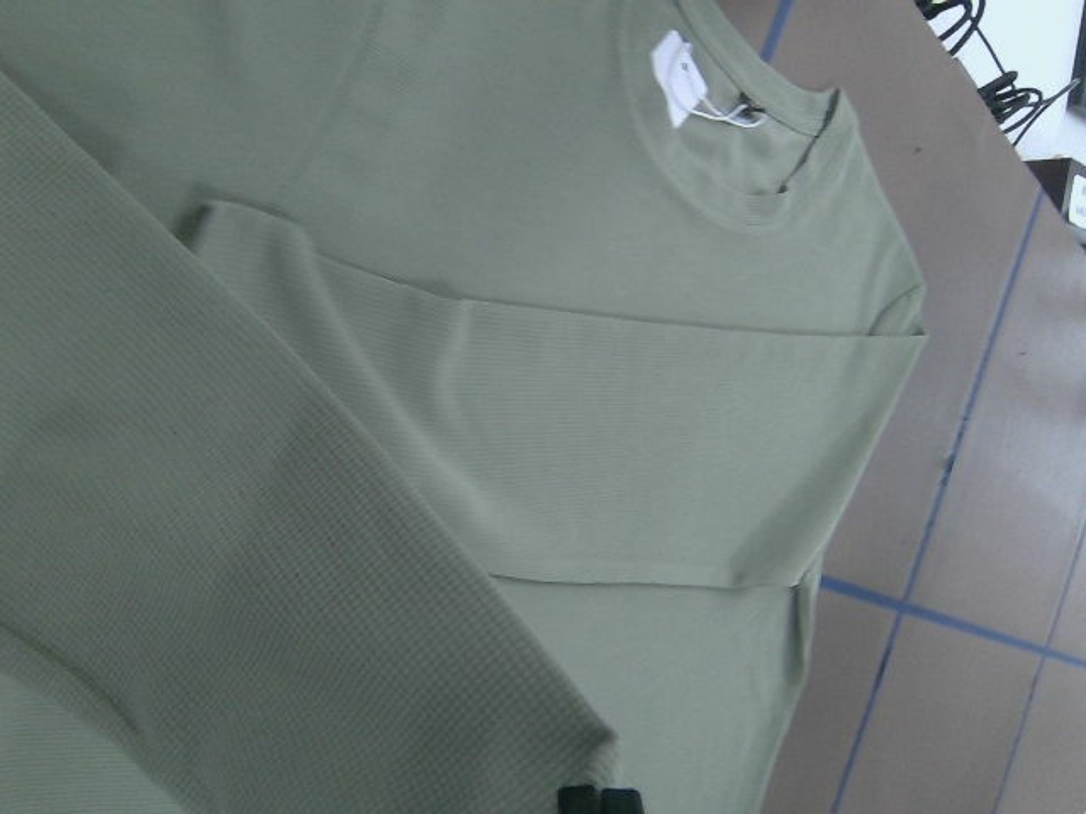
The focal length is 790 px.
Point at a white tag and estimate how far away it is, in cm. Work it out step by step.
Location: (681, 80)
Edge pixels: (665, 37), (690, 107)
Size in the image = sqrt((690 - 665)**2 + (107 - 37)**2) = 74 px
True size ~ 3.9 cm
Distance = focal length * true size / size in the image = 790 * 3.9 / 74 = 41.6 cm
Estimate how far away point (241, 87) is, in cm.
29.5
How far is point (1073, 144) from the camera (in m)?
0.990
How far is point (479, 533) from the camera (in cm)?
39.2
